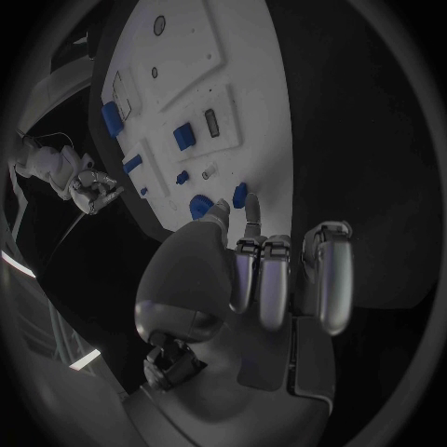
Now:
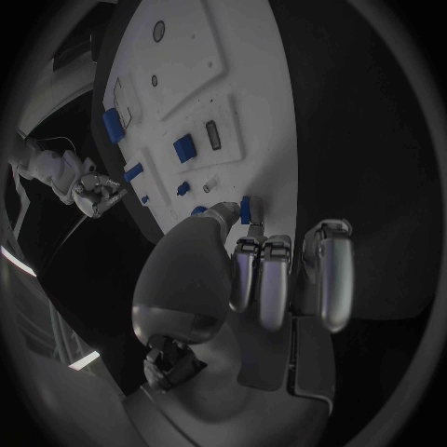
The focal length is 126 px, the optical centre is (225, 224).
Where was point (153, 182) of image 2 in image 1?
[152, 172]
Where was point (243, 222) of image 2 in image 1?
[239, 206]
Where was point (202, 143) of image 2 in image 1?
[201, 131]
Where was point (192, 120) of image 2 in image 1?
[191, 109]
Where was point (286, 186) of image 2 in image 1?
[282, 171]
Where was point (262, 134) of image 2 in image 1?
[258, 121]
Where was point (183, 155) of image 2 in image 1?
[183, 143]
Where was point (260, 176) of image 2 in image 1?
[257, 162]
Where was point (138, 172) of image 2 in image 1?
[137, 164]
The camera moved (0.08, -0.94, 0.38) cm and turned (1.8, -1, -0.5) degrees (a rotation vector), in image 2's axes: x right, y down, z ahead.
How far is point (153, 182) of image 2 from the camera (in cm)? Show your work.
Same point in image 1: (152, 172)
Lens distortion: too large to triangulate
Depth by eye ≈ 21.2 cm
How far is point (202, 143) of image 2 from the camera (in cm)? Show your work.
Same point in image 1: (201, 131)
Lens distortion: too large to triangulate
Depth by eye ≈ 12.5 cm
